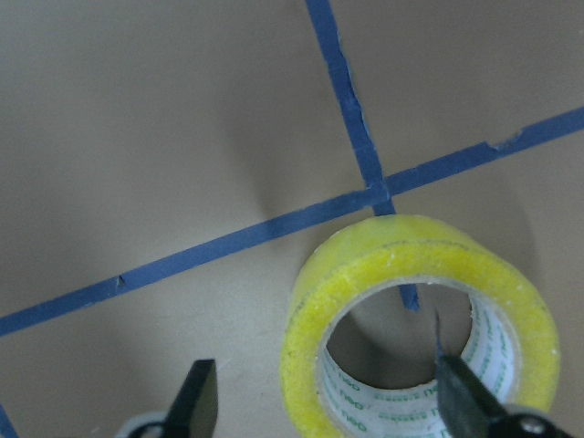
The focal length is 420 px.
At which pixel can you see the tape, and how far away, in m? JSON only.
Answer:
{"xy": [365, 265], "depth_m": 0.161}

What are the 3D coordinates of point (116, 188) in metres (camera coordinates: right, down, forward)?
(-0.087, -0.013, 0.203)

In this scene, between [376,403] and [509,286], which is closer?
[509,286]

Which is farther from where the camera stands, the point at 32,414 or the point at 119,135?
the point at 32,414

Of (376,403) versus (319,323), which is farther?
(376,403)

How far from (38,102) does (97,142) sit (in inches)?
1.26

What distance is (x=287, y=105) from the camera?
0.193m

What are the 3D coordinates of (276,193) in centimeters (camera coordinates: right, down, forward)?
(-1.0, -1.1, 20.2)

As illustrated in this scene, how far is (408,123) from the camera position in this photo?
0.193 m

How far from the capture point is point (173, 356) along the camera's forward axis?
0.220 meters

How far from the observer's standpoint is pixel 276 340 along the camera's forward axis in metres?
0.217

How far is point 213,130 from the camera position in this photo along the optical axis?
7.73 inches

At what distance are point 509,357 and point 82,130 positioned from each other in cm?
21.5

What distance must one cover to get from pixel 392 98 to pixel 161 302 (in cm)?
15.0

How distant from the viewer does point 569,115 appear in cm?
19.1

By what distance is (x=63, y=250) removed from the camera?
0.210 meters

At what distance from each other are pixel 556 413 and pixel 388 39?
0.210 m

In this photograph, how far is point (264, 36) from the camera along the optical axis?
0.187m
